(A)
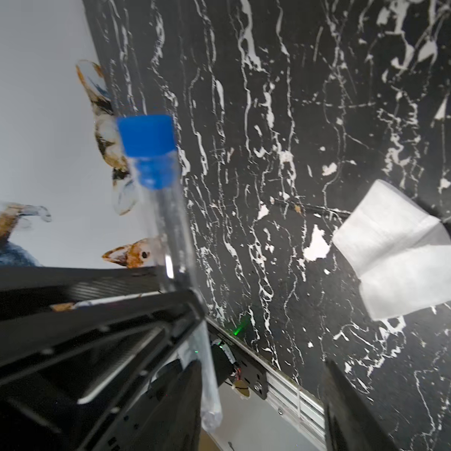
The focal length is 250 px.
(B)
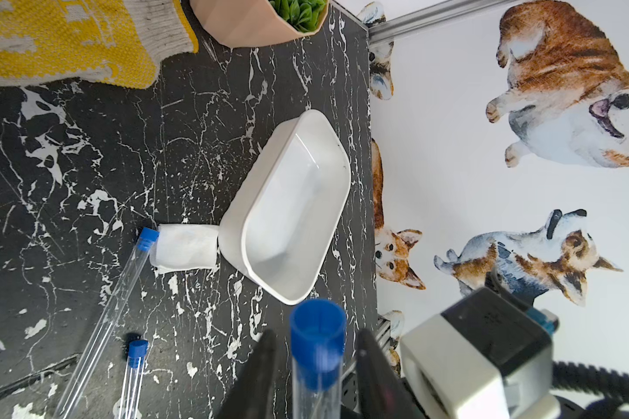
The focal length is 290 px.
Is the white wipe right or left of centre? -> left
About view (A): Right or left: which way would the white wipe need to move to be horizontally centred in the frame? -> left
